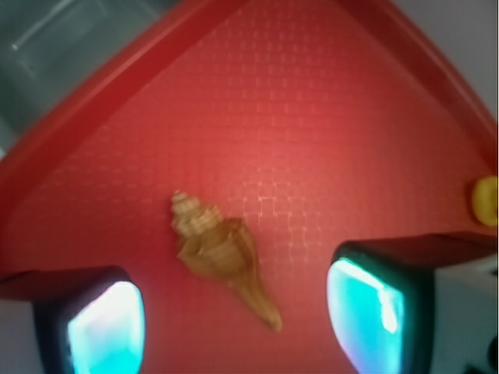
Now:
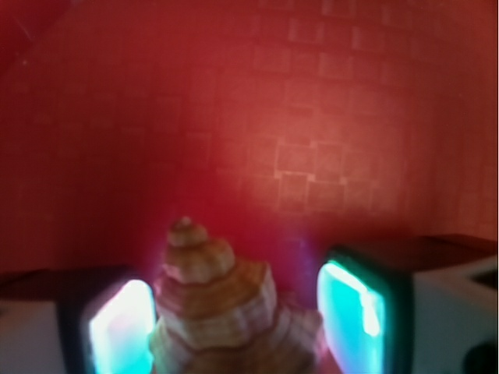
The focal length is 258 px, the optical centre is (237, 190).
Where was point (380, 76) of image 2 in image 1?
[271, 124]
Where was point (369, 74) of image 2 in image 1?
[266, 124]
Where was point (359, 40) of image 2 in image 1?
[260, 109]
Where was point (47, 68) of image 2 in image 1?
[113, 134]
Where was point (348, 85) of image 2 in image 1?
[256, 130]
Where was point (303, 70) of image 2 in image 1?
[235, 126]
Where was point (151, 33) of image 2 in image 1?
[164, 115]
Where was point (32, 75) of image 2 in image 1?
[105, 137]
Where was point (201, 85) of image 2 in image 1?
[190, 137]
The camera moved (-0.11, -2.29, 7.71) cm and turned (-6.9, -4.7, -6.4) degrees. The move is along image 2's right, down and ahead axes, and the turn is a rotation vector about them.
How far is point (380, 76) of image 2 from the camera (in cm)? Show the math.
In image 1: (271, 124)
Lens distortion: too large to triangulate
Depth by eye ≈ 6.7 cm
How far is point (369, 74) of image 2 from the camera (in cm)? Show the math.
In image 1: (266, 124)
Lens distortion: too large to triangulate
Depth by eye ≈ 6.7 cm
